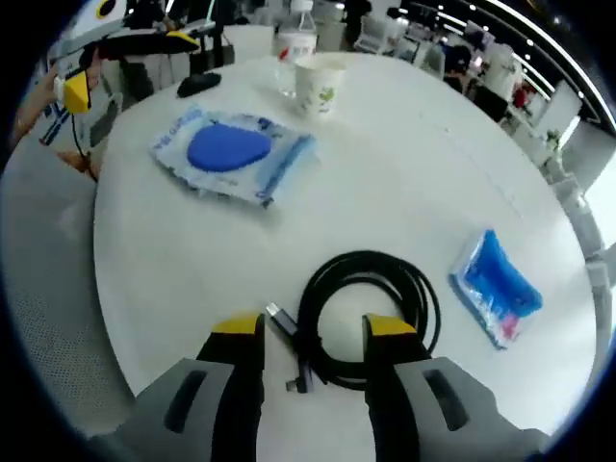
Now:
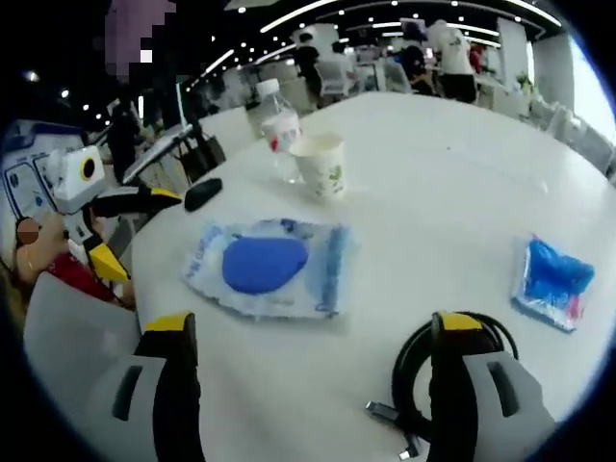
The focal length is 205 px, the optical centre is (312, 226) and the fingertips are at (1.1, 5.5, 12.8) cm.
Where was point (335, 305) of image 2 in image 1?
[273, 192]
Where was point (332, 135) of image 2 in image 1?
[340, 62]
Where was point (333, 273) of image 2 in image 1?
[283, 166]
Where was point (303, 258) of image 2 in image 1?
[265, 151]
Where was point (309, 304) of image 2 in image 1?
[251, 190]
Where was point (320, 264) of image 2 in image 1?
[277, 160]
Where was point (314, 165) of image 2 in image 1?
[310, 79]
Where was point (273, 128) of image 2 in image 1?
[289, 40]
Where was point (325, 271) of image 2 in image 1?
[278, 166]
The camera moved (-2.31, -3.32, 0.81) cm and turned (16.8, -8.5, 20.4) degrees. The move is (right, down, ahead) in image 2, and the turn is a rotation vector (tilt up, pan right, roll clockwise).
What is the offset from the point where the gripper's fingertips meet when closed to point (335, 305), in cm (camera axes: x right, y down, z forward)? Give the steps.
Same point in image 1: (273, 192)
Lens distortion: too large to triangulate
Depth ≈ 14.7 cm
Right of the camera ≈ 1.8 cm
Down from the camera ≈ 6.0 cm
From the fingertips = (right, down, depth) - fingertips = (1.8, 6.0, 14.7) - (1.1, 5.5, 12.8) = (0.7, 0.5, 1.9) cm
Between the fingers? no
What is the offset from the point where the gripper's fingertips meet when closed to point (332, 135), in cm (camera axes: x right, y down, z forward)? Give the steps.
Same point in image 1: (340, 62)
Lens distortion: too large to triangulate
Depth ≈ 25.6 cm
Right of the camera ≈ 2.8 cm
Down from the camera ≈ -12.4 cm
From the fingertips = (right, down, depth) - fingertips = (2.8, -12.4, 25.6) - (1.1, 5.5, 12.8) = (1.7, -17.9, 12.8) cm
Between the fingers? no
